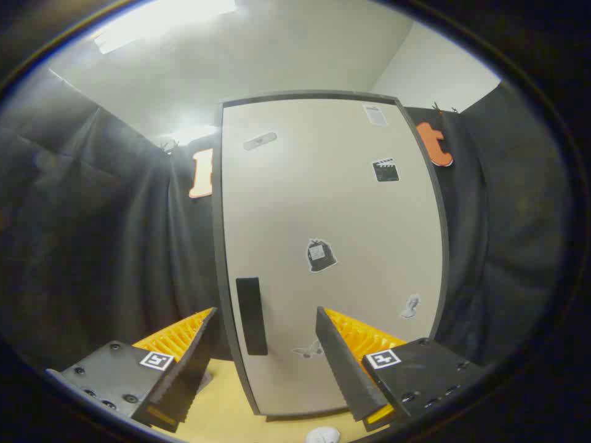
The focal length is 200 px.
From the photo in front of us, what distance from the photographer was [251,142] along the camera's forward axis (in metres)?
0.271

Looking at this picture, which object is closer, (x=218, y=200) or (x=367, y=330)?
(x=367, y=330)

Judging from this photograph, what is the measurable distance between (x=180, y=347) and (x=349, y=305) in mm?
212

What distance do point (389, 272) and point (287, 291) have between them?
0.139 metres

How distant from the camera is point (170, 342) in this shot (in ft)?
0.244

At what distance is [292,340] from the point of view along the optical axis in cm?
22.1

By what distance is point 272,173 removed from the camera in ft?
0.858

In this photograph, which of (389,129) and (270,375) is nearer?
(270,375)

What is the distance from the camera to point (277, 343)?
22.0 centimetres

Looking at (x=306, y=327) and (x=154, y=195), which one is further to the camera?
(x=154, y=195)

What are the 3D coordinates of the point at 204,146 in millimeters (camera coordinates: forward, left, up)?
(919, 469, 460)

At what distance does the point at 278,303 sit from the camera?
23.0 centimetres

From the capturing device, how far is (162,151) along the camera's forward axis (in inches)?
33.68

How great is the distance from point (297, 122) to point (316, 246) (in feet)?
0.708

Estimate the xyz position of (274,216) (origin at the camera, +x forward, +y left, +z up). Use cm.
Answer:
(25.0, 2.5, 0.8)

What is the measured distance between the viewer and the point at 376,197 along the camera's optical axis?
26.1cm

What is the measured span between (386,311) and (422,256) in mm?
104
